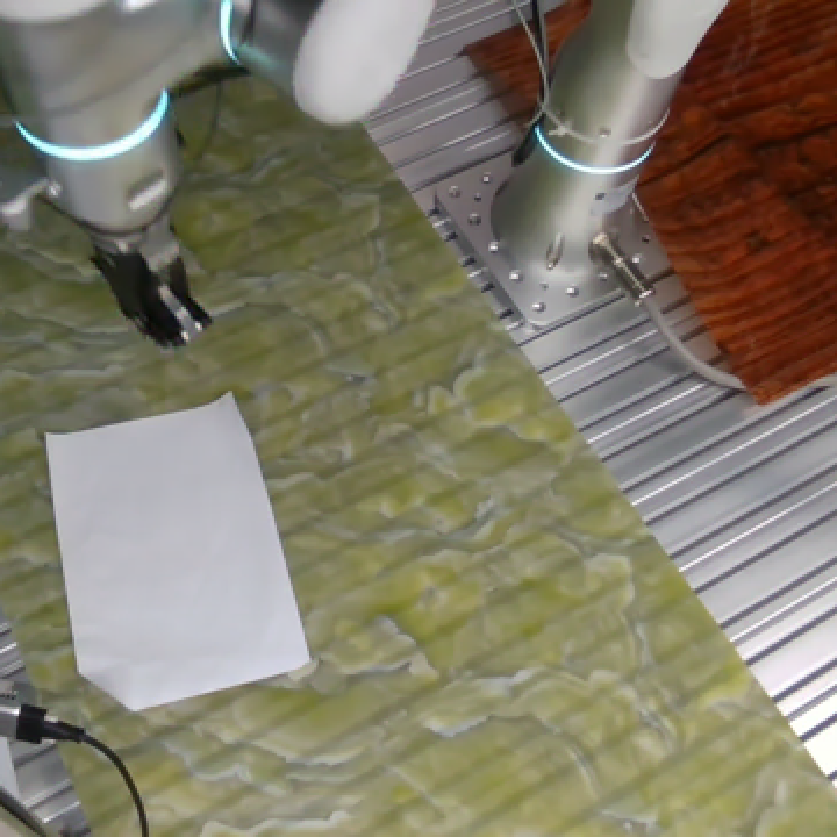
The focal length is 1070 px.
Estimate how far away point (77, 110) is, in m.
0.639
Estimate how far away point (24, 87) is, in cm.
62.7
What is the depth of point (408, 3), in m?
0.606
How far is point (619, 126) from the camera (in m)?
1.023
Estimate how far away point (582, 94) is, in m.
1.009
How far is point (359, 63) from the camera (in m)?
0.608
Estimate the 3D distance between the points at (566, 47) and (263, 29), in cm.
49.4
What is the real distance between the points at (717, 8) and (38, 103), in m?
0.605
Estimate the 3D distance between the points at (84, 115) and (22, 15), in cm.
8.1
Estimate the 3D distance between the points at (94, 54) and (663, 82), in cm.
58.7
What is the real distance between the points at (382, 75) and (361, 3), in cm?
5.5
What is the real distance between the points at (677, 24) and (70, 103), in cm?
54.2
